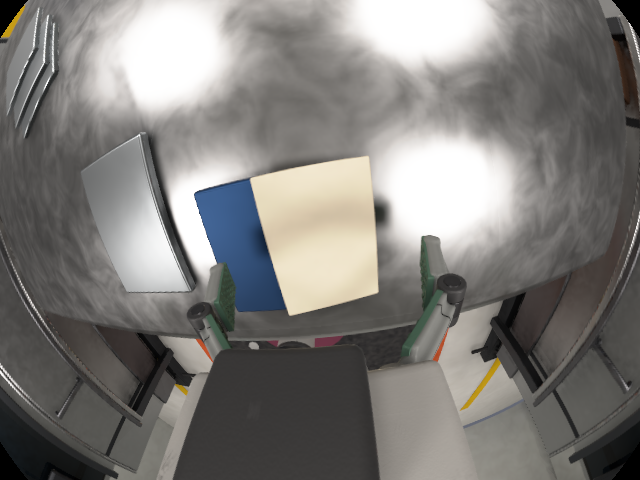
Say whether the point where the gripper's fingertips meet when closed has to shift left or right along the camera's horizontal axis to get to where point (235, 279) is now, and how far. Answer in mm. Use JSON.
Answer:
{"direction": "left", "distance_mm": 81}

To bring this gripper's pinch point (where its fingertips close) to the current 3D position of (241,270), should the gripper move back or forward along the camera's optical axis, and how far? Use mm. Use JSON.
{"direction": "forward", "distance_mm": 40}

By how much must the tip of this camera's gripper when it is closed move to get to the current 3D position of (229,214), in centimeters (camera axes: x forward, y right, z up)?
(1.7, -7.5, 3.8)

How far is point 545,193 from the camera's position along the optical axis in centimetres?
16.5

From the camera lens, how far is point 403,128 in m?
0.153

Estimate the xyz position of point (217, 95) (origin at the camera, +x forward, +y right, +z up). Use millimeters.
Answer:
(143, -81, 115)

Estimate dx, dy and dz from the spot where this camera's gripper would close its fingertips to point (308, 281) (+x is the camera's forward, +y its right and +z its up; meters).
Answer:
(0.037, -0.012, -0.019)

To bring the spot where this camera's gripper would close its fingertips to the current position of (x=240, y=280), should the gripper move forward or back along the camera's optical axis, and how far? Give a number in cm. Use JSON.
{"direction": "forward", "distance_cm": 4.4}

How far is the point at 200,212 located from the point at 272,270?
3.17 inches

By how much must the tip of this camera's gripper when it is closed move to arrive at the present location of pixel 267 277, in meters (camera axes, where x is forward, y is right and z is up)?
(0.042, -0.049, -0.017)

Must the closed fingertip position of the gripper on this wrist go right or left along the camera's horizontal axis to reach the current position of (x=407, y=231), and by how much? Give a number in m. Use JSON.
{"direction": "right", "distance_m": 0.075}

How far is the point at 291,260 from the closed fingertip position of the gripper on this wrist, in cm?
3.6

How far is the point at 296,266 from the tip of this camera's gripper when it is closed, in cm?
3.7

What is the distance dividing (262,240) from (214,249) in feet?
0.156

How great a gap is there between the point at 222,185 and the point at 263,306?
0.121 m

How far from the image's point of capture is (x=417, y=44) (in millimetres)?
121

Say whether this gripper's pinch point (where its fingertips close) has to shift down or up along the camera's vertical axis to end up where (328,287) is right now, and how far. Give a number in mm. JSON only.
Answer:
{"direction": "down", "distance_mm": 26}

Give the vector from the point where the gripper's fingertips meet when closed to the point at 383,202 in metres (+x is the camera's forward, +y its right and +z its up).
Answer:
(0.023, 0.050, 0.048)

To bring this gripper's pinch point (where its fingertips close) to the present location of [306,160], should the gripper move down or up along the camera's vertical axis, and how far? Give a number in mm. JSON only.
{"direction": "up", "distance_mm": 78}

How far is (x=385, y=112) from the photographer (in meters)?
0.149
